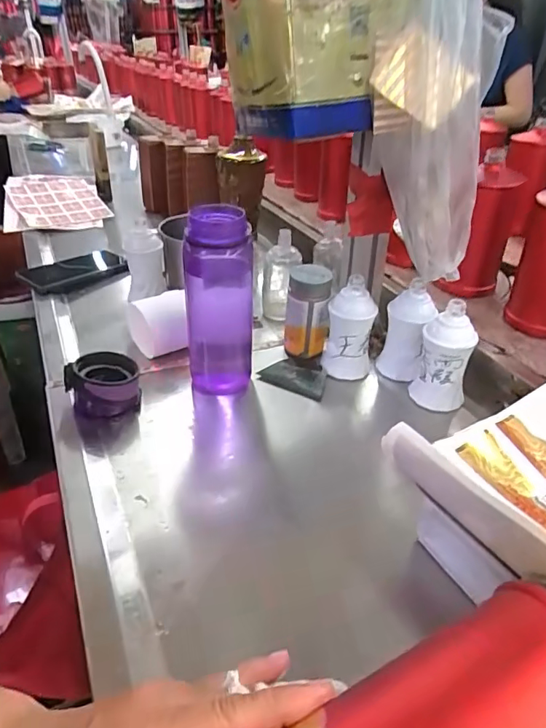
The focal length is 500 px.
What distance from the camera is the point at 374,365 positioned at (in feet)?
2.039

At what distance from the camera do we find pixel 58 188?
1.072 metres

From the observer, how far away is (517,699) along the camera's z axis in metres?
0.191

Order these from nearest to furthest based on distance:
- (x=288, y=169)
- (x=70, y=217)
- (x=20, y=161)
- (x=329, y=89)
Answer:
(x=329, y=89) → (x=70, y=217) → (x=288, y=169) → (x=20, y=161)

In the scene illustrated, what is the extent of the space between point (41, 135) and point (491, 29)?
5.898 feet

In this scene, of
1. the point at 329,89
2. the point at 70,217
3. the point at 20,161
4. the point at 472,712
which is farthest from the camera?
the point at 20,161

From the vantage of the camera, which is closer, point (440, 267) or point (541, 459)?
point (541, 459)

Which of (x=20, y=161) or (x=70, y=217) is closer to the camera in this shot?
(x=70, y=217)

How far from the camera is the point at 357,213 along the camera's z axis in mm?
573

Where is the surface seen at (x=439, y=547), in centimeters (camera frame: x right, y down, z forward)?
(13.0, 14.4, 39.0)

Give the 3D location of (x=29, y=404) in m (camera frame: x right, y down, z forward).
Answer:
(-0.913, 0.152, 1.872)

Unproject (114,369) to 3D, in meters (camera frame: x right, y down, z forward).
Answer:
(-0.172, 0.006, 0.543)

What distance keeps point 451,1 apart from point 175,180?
72.9 centimetres

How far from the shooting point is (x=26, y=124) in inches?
74.97

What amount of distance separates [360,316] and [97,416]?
30.4cm

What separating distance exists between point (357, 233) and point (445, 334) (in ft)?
0.529

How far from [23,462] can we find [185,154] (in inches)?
34.51

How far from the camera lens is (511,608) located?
0.710ft

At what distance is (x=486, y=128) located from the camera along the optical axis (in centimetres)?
94.5

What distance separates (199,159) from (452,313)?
25.72 inches

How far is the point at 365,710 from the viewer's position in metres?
0.201

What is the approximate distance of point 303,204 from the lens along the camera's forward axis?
1.094 meters

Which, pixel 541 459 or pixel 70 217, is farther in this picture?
pixel 70 217
